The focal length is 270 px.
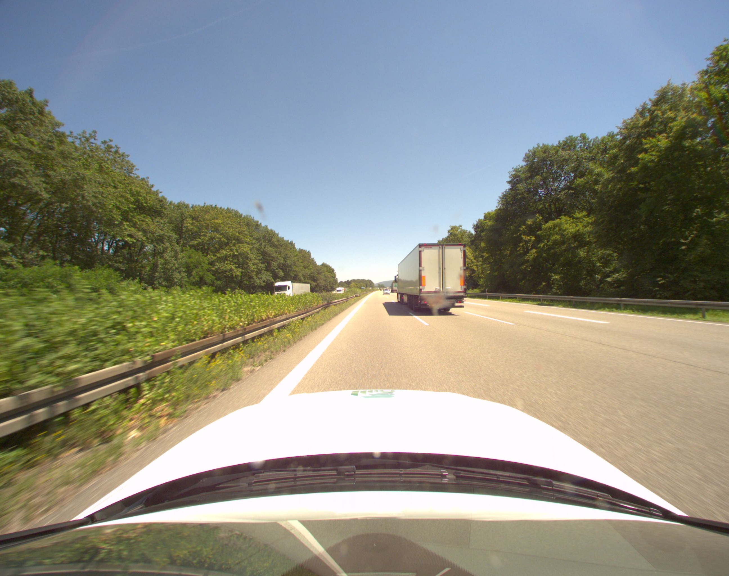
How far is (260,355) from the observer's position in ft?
20.5

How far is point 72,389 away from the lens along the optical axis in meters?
2.66

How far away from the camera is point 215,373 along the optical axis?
169 inches

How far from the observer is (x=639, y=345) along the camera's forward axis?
680 cm

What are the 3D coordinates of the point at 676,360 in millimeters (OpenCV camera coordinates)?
(6168, 1470, 5479)

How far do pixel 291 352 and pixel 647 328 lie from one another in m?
12.0

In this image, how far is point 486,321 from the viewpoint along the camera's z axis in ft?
40.1

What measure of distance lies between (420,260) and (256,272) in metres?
58.2

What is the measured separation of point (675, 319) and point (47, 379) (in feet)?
62.4

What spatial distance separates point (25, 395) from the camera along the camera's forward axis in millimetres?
2256

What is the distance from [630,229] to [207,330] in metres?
28.3

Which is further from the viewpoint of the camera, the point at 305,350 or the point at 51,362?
the point at 305,350

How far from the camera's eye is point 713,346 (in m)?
6.61

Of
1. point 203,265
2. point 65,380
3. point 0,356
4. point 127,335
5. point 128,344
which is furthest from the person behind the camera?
point 203,265

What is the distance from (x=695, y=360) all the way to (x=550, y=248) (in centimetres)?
2900

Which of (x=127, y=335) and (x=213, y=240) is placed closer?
(x=127, y=335)

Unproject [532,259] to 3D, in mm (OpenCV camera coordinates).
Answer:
(19068, -3136, 31852)

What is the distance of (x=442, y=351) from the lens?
6.50m

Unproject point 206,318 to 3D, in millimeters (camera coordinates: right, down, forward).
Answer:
(-3026, 593, 5067)

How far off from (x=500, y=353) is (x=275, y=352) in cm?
531

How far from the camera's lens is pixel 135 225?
34.9 metres

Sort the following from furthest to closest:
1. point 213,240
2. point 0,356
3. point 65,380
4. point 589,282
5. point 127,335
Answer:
point 213,240 > point 589,282 > point 127,335 > point 65,380 > point 0,356
